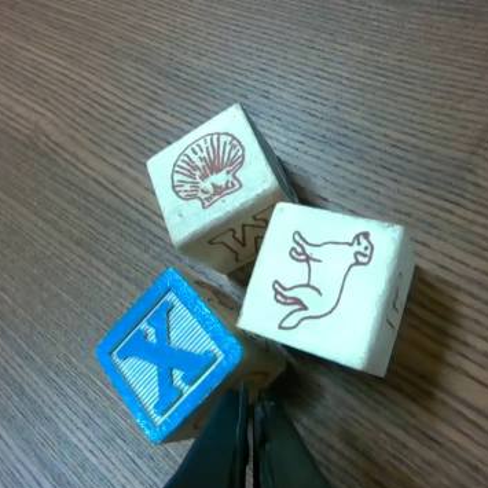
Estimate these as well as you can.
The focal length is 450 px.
If the robot clears objects from right to left in the image, which does it pick first, the blue-faced cube at 176,355 or the horse cube at 329,286? the horse cube
If I want to set a napkin beside the horse cube at 329,286 on the side away from the shell drawing, which side of the horse cube at 329,286 is that in the image, right or left? right
Suppose the image is rotated 180 degrees. Which of the shell drawing or the horse cube at 329,286 would end up nearer the top edge? the horse cube
